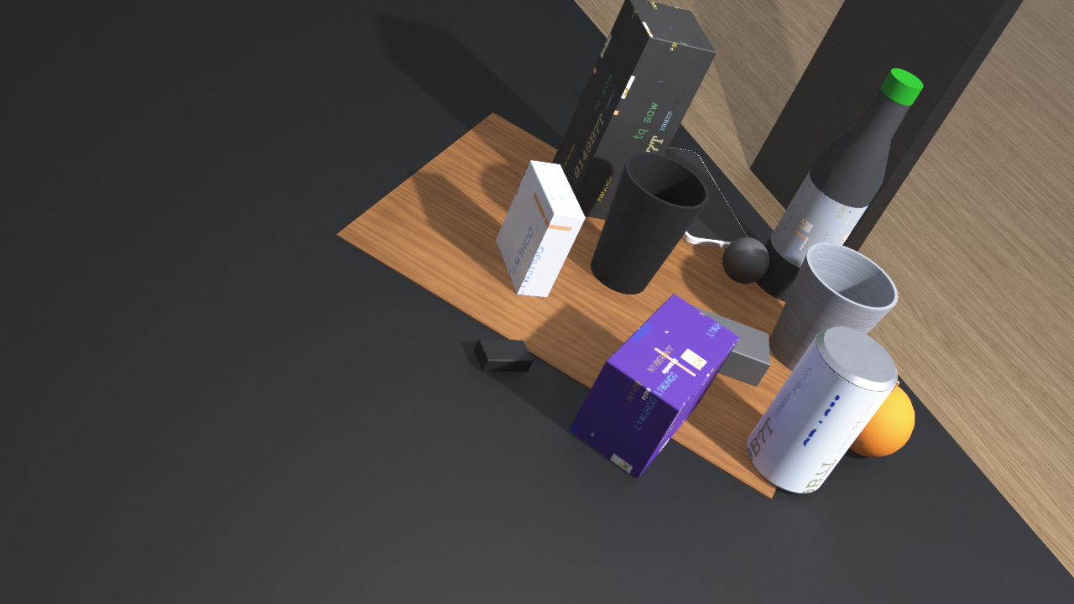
Prompt: Hey, how wide's the ball at 745,260 (mm)?
Response: Approx. 41 millimetres

Prompt: What distance is the box at 539,229 from the camera at (mm)?
Response: Approx. 996 millimetres

Prompt: The ball at 745,260 — depth (mm)?
Response: Approx. 1133 millimetres

